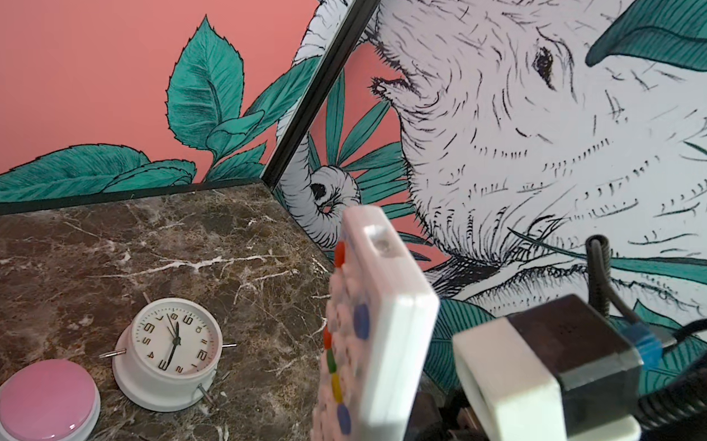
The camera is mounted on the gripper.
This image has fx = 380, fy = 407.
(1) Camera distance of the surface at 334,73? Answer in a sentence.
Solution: Along the camera's viewing axis, the surface at 334,73 is 77.5 cm out.
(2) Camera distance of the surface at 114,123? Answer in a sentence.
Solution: Along the camera's viewing axis, the surface at 114,123 is 51.5 cm out.
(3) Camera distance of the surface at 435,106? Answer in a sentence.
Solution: Along the camera's viewing axis, the surface at 435,106 is 70.3 cm out.
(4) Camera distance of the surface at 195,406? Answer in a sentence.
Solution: Along the camera's viewing axis, the surface at 195,406 is 40.3 cm out.
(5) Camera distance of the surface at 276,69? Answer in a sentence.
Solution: Along the camera's viewing axis, the surface at 276,69 is 69.5 cm out.
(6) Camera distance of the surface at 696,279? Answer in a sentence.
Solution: Along the camera's viewing axis, the surface at 696,279 is 56.4 cm out.
